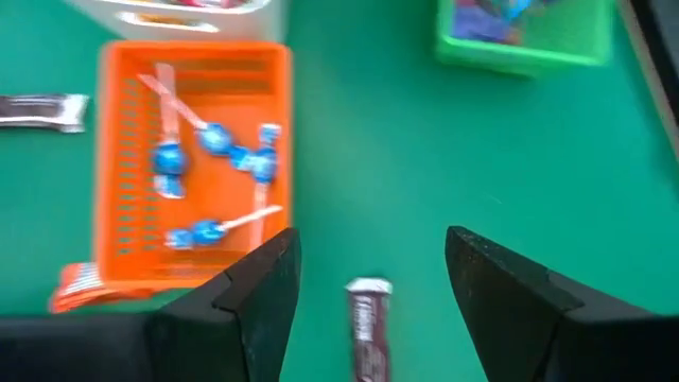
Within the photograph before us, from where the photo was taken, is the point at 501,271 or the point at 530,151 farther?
the point at 530,151

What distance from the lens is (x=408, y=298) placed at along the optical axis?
266mm

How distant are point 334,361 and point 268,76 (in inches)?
8.47

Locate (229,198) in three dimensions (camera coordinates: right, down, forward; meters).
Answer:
(-0.081, 0.006, 0.261)

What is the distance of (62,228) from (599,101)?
444 millimetres

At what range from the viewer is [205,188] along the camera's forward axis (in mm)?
261

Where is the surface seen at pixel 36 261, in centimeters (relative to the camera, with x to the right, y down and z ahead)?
(-22.4, 5.3, 25.5)

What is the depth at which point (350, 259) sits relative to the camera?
10.51 inches

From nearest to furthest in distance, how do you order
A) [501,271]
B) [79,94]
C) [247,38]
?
1. [501,271]
2. [247,38]
3. [79,94]

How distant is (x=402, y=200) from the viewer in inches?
10.76

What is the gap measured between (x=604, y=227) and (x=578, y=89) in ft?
0.384

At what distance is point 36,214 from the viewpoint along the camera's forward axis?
25.8 cm

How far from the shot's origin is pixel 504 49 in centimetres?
22.6

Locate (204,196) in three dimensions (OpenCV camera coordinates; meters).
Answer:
(-0.101, 0.005, 0.261)

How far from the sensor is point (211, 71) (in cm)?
24.0

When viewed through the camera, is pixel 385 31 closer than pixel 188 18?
No

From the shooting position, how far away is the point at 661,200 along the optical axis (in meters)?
0.284

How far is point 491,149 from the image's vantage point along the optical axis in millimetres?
281

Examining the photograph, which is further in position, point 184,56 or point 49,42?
point 49,42

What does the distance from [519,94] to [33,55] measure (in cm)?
39.2

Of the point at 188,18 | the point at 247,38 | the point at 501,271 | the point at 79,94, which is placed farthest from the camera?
the point at 79,94

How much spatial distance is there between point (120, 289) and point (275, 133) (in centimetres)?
14.1

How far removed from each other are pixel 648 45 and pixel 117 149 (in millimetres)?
424
